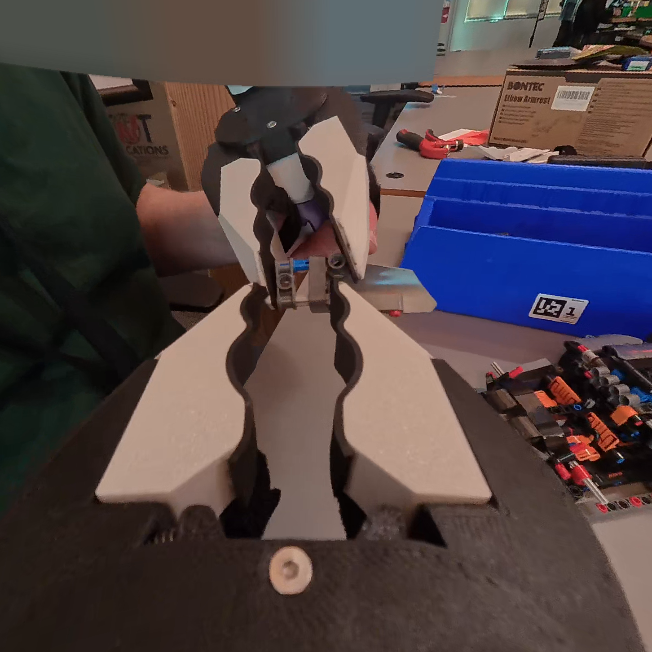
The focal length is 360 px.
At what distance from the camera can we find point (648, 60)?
2.215 ft

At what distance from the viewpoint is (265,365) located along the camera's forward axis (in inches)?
13.85

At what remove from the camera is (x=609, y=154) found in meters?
0.751

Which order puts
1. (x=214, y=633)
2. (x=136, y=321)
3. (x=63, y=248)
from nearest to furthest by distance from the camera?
(x=214, y=633) → (x=63, y=248) → (x=136, y=321)

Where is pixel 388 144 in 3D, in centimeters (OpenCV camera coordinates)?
(14.7, -44.5, 89.2)

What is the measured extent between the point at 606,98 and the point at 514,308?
2.022 feet

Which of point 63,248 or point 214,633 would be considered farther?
point 63,248

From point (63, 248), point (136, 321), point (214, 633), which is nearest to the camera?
point (214, 633)

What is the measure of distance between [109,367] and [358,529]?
18.7 cm

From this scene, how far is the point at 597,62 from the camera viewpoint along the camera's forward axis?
29.51 inches

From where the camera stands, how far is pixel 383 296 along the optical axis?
0.156 m

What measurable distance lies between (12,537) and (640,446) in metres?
0.339

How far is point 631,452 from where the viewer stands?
0.262 metres

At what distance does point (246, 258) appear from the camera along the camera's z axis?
163mm

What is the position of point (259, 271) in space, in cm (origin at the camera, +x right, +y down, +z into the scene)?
(-3.0, -2.4, 15.6)

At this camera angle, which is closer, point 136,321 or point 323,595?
point 323,595

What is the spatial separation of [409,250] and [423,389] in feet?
0.991

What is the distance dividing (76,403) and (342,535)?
0.601ft

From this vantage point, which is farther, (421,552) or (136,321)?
(136,321)

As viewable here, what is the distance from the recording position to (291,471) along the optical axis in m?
0.272

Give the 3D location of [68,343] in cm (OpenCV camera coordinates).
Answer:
(-15.0, 1.0, 19.7)

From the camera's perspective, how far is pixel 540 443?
0.831 ft

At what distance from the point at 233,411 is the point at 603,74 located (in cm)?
94.0
